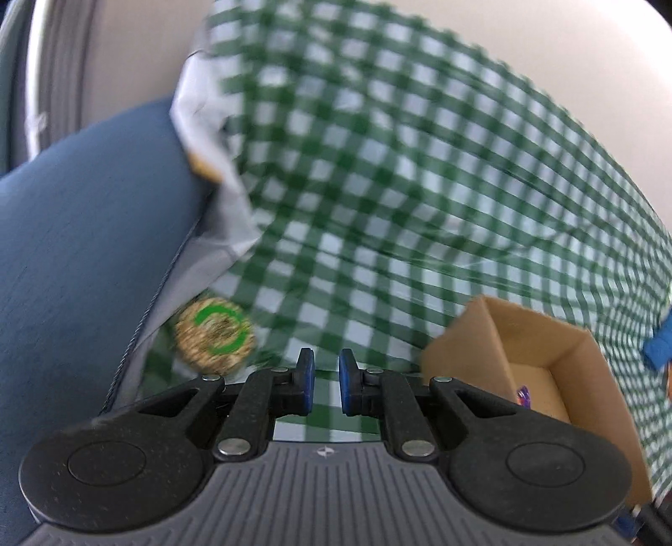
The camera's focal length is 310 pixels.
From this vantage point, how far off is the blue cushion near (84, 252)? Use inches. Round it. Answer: 7 in
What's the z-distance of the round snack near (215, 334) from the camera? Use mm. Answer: 292 mm
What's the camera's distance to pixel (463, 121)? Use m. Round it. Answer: 0.45 m
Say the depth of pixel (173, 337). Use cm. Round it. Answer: 28 cm
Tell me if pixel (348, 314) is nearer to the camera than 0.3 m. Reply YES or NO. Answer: NO
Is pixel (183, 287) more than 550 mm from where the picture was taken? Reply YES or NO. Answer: NO
